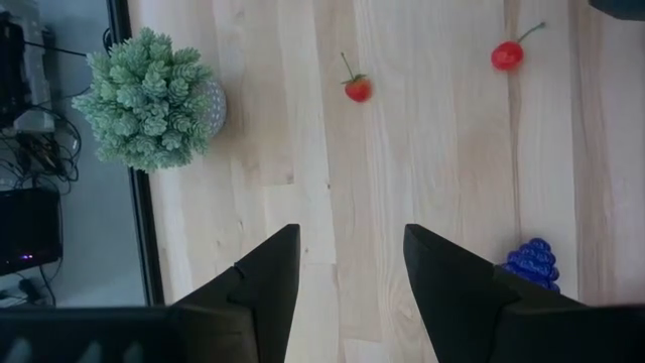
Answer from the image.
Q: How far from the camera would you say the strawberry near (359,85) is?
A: About 34.5 centimeters.
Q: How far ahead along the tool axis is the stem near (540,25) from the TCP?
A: About 21.9 centimeters.
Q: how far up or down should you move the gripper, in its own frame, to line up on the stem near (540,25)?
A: 9.0 centimeters up.
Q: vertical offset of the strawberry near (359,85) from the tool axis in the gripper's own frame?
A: 3.7 centimeters up.
